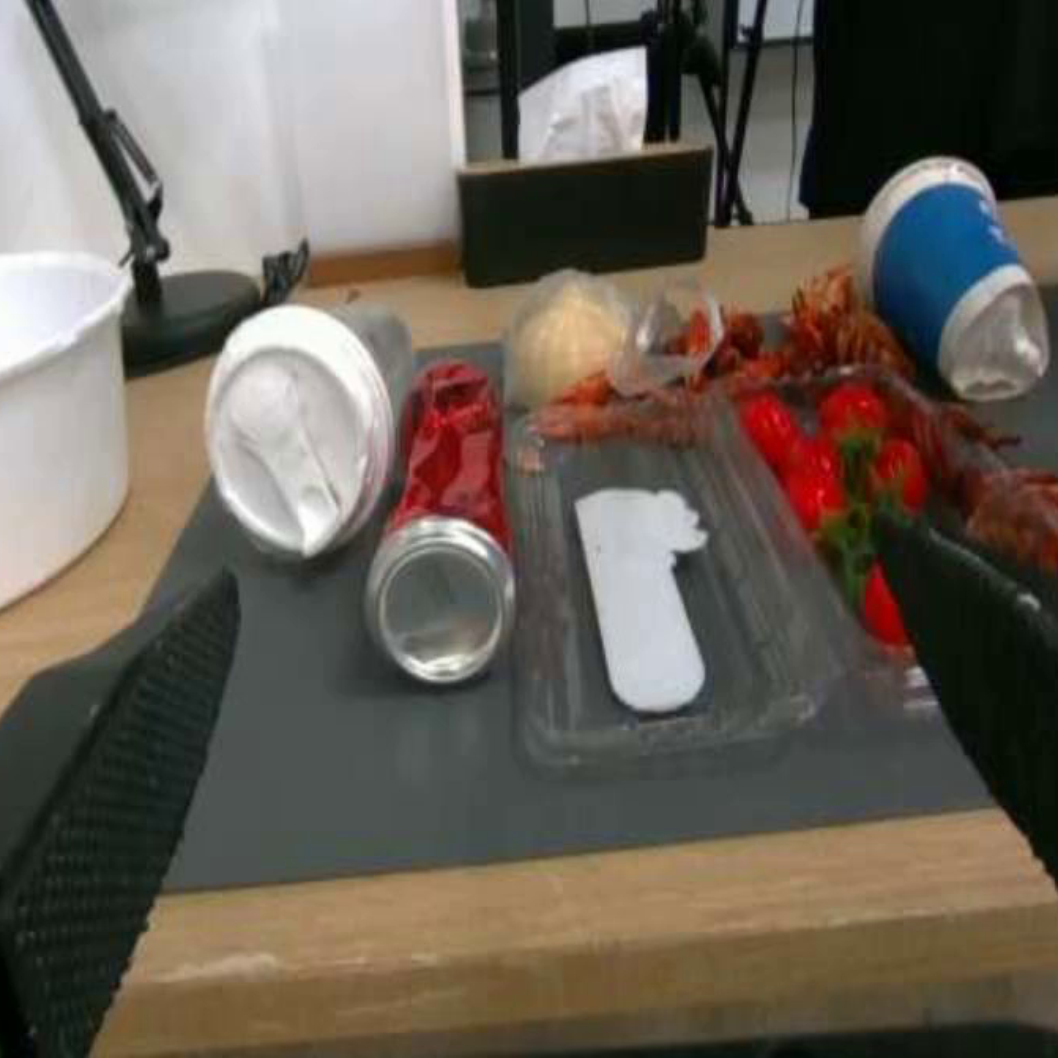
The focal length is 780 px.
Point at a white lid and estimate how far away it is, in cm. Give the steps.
Position in the image: (300, 413)
Edges: (205, 431), (393, 431)
Size in the image = 393 − 205 = 188 px
Real size ≈ 8.5 cm
Depth = focal length × real size / size in the image = 780 × 8.5 / 188 = 35.3 cm
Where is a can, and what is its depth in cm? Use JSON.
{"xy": [942, 275], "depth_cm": 45.7}
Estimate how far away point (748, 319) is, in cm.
50.2
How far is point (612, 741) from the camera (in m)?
0.256
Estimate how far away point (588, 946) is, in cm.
21.6
